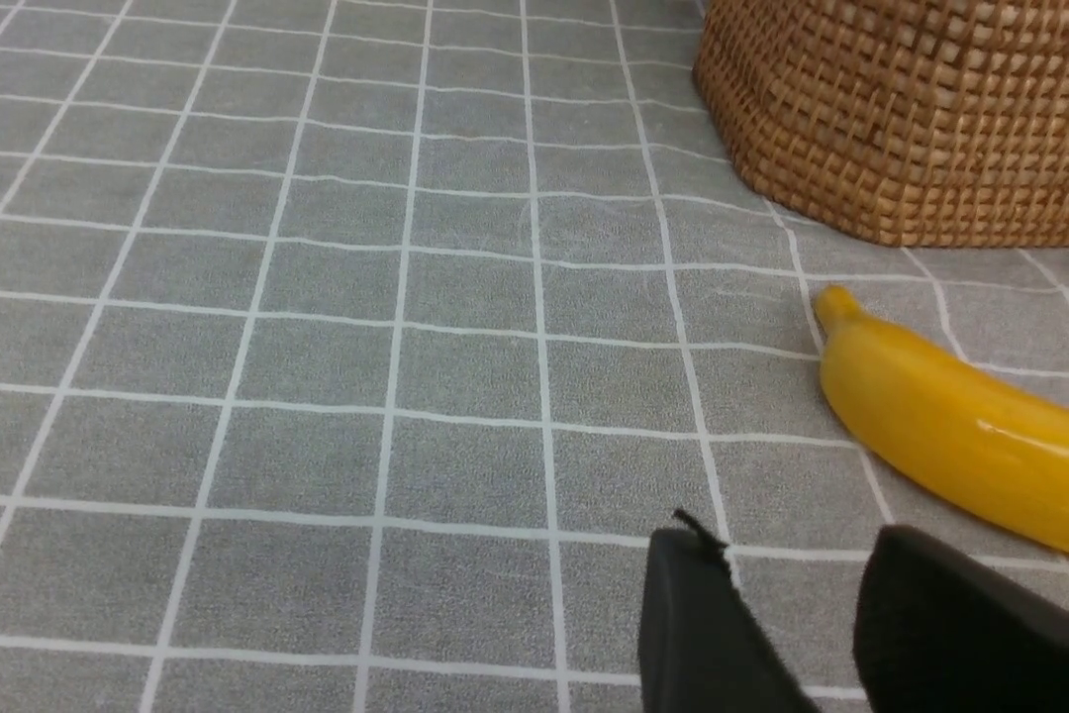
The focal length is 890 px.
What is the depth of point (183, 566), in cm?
22.1
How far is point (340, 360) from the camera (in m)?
0.275
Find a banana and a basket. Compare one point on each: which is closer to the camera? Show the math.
Banana: at (970, 434), depth ≈ 23.8 cm
Basket: at (886, 102), depth ≈ 30.8 cm
Depths: 23.8 < 30.8
Answer: banana
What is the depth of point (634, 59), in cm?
43.2
